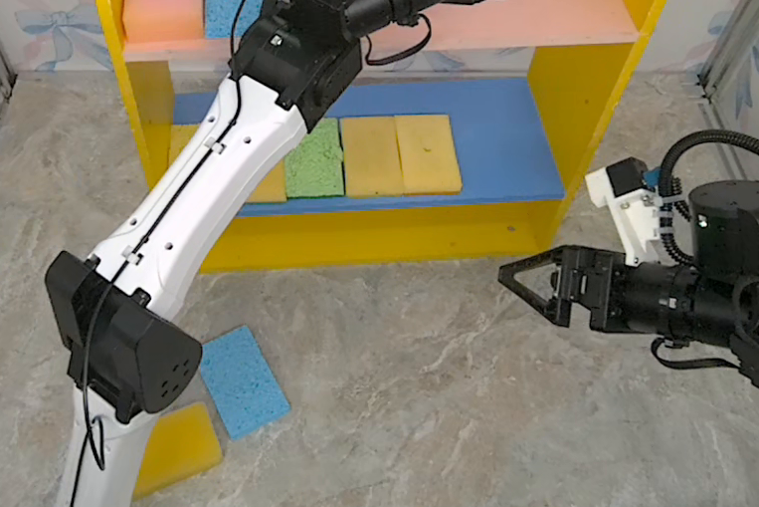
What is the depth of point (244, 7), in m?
0.603
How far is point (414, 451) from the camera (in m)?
0.858
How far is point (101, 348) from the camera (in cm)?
54.7
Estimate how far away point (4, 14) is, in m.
1.168
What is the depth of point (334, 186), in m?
0.895
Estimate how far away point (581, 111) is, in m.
0.801
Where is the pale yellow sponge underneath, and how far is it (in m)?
(373, 162), 0.917 m
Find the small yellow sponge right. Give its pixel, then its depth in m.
(428, 157), 0.922 m
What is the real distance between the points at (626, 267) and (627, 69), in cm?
22.7
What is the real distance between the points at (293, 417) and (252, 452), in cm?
6.2
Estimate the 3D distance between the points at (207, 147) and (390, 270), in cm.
53.2
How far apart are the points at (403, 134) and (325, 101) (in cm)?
39.2
